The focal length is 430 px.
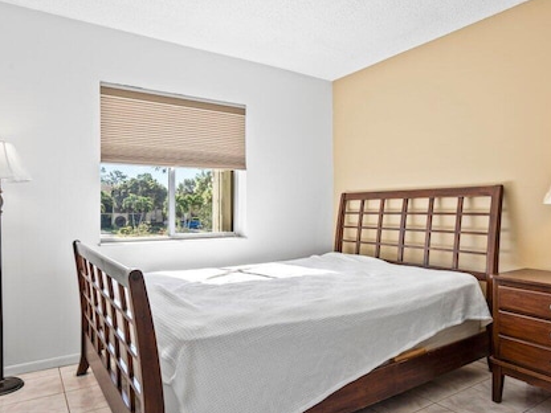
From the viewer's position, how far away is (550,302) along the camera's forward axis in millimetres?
2129

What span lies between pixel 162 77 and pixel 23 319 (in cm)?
206

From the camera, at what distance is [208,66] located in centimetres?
387

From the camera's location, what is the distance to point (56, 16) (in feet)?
10.8

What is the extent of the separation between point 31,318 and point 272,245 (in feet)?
6.50

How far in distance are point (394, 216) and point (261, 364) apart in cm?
235

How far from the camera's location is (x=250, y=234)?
409 cm

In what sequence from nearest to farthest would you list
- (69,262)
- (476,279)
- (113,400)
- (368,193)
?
1. (113,400)
2. (476,279)
3. (69,262)
4. (368,193)

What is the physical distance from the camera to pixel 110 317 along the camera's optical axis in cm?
214

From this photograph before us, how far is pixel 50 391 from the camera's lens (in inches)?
112

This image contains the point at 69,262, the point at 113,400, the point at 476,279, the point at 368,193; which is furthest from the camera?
the point at 368,193

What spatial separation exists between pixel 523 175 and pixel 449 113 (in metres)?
0.80

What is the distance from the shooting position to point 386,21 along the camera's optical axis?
3.15 metres

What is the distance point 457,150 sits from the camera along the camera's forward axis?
10.7 ft

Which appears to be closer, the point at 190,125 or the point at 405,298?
the point at 405,298

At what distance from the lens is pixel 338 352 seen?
204 cm

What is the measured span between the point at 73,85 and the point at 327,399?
2.80 metres

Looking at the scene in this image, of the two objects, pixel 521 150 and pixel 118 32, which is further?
pixel 118 32

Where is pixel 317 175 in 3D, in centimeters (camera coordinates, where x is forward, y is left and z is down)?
(451, -45, -33)

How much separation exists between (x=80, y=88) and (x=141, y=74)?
18.2 inches

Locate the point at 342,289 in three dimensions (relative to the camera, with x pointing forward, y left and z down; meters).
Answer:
(2.49, -0.40, 0.48)

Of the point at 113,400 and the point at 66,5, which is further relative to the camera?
the point at 66,5

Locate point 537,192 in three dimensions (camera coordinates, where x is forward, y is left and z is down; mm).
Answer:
(2713, -1753, -93)
